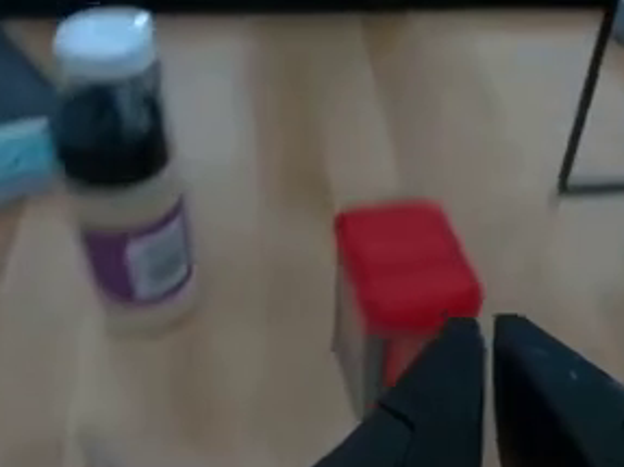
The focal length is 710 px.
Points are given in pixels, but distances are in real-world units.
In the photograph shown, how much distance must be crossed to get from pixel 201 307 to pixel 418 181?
0.15 metres

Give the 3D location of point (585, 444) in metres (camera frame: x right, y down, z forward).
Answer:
(0.025, 0.020, 0.063)

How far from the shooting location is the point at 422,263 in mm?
271

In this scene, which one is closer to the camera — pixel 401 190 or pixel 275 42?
pixel 401 190

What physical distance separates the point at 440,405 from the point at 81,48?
30.8 cm

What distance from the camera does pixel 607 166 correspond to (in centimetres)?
44.2

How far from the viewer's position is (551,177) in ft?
1.43

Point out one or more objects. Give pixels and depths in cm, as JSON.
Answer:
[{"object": "red tin", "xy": [405, 263], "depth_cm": 27.2}]

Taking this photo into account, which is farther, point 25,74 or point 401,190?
point 25,74

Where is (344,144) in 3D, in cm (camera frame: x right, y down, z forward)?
(2.3, -5.8, 46.3)

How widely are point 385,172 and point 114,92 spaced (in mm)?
188

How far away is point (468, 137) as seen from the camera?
46.5 cm

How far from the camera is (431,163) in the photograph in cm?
44.6

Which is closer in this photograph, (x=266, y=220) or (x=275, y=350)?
(x=275, y=350)

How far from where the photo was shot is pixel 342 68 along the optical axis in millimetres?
530

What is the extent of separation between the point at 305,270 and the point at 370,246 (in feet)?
0.35

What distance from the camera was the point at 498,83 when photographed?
1.690ft

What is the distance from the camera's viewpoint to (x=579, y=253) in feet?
1.27
